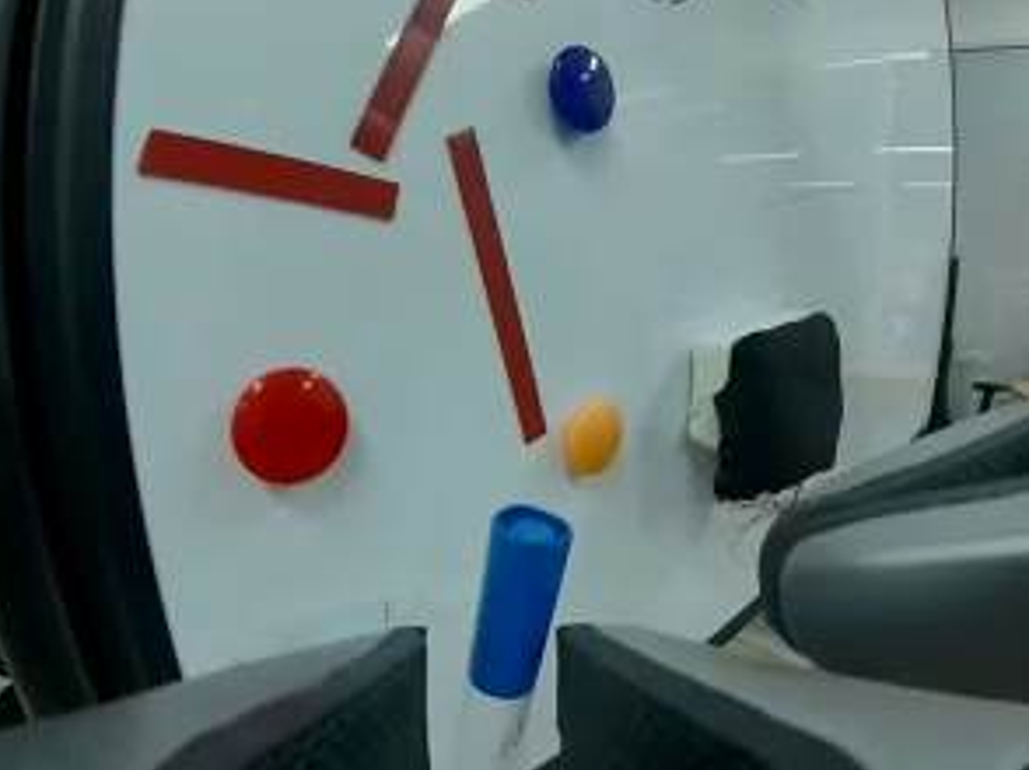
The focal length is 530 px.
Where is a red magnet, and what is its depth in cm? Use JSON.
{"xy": [292, 418], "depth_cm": 12.4}
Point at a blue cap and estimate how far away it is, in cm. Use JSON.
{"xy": [526, 568], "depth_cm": 10.4}
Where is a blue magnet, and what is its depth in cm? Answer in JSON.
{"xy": [579, 82], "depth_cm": 15.7}
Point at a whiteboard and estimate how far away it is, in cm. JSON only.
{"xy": [764, 176], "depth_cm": 26.4}
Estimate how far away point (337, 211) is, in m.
0.129
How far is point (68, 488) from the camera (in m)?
0.097
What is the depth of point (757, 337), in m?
0.223
